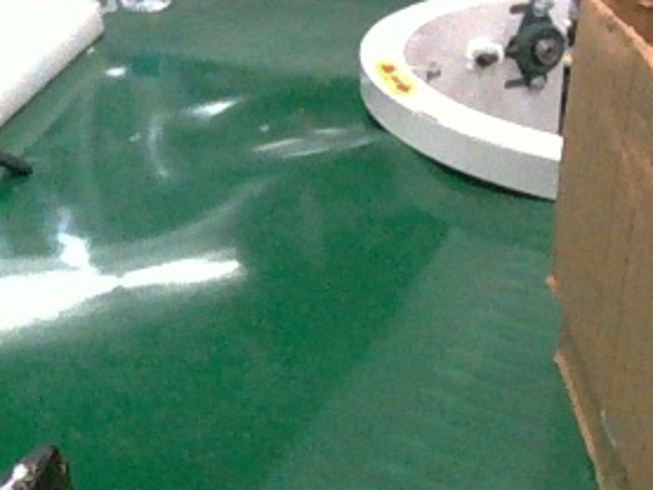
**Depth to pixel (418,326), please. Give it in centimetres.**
About 54.9 cm from the camera.

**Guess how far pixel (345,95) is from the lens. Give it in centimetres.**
Estimated at 89.6 cm.

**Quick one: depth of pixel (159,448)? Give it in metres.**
Looks like 0.464 m.

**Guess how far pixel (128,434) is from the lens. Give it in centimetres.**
47.4 cm or so.

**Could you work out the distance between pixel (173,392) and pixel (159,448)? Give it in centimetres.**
Just about 4.4 cm.

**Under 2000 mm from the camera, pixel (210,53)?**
yes

